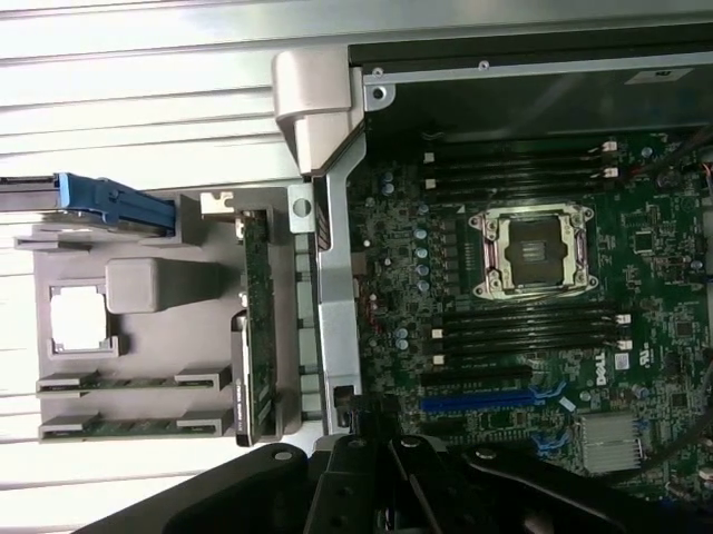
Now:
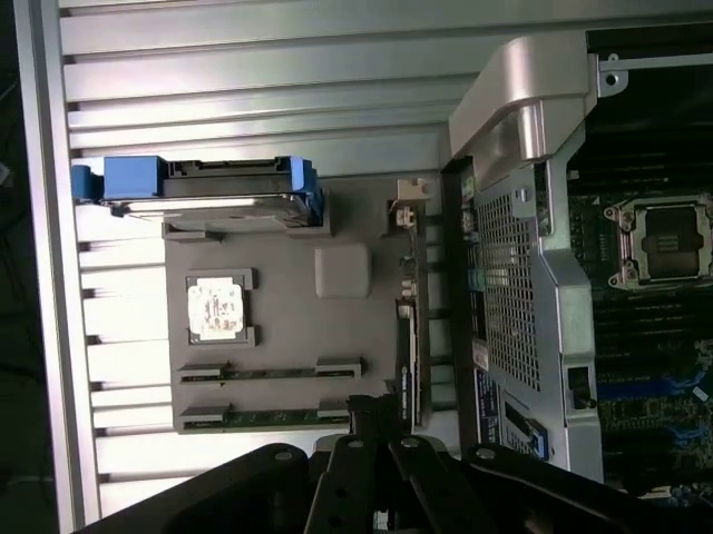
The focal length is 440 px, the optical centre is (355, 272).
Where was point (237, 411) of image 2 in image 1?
[103, 420]
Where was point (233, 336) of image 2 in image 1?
[97, 345]
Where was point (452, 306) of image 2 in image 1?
hidden
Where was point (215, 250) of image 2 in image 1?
[83, 260]
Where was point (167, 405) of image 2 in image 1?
[38, 414]
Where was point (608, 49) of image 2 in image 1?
[374, 63]
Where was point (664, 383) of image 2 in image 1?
[529, 393]
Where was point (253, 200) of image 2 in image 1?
[40, 216]
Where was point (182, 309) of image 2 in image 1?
[45, 319]
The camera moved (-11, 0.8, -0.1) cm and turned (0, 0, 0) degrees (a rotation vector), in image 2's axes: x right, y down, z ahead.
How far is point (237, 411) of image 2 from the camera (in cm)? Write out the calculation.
In image 1: (103, 420)
Lens distortion: small
With the camera's turn undone = (103, 420) rotated by (0, 0, 0) degrees = (103, 420)
Parallax in x = 103 − 237 = -134 px
Pixels from centre = 103 − 355 = -252 px
Depth = (focal length × move right − pixels from centre × move ahead) ÷ parallax = (440 × (-11) − (-252) × (-0.1)) ÷ (-134) = (-4840 − 25.2) ÷ (-134) = -4865.2 ÷ (-134) = 36.3 cm
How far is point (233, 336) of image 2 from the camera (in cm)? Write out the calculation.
In image 1: (97, 345)
Lens distortion: small
With the camera's turn undone = (97, 345) rotated by (0, 0, 0) degrees = (97, 345)
Parallax in x = 97 − 233 = -136 px
Pixels from centre = 97 − 355 = -258 px
Depth = (focal length × move right − pixels from centre × move ahead) ÷ parallax = (440 × (-11) − (-258) × (-0.1)) ÷ (-136) = (-4840 − 25.8) ÷ (-136) = -4865.8 ÷ (-136) = 35.8 cm
